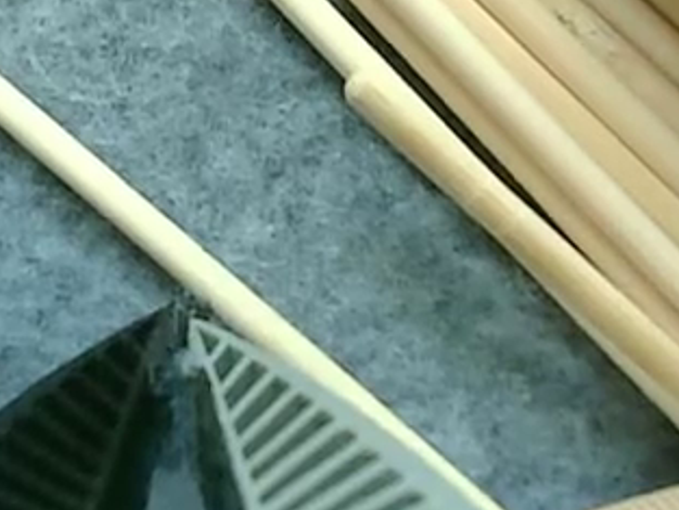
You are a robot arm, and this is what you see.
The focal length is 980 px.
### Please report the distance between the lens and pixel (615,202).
roughly 0.134 meters

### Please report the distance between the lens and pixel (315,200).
roughly 0.137 meters

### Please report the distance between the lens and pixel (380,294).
roughly 0.137 meters

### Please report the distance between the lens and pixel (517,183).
roughly 0.138 meters

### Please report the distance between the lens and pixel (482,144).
roughly 0.137 meters

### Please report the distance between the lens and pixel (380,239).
roughly 0.137 meters

